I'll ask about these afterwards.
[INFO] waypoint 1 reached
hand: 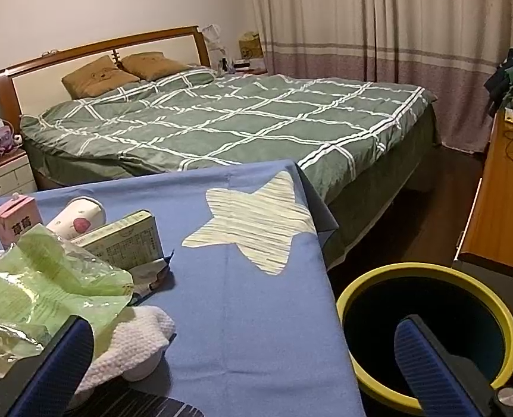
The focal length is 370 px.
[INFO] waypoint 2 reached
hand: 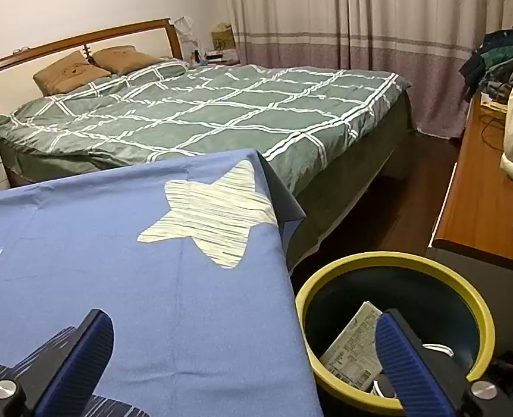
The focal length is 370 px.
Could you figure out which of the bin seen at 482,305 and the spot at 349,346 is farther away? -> I think the spot at 349,346.
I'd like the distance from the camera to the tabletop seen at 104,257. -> Around 0.42m.
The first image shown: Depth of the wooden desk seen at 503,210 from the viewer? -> The wooden desk seen at 503,210 sits about 0.80m away.
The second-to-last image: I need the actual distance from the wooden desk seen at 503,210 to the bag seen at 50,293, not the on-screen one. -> Straight line: 0.98m.
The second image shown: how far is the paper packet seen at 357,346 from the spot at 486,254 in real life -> It's about 0.40m.
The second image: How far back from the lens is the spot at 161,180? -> Estimated at 0.57m.
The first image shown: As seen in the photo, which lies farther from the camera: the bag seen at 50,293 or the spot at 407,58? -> The spot at 407,58, by depth.
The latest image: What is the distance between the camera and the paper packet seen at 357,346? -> Roughly 0.42m from the viewpoint.
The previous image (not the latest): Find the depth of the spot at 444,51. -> It's 2.45m away.
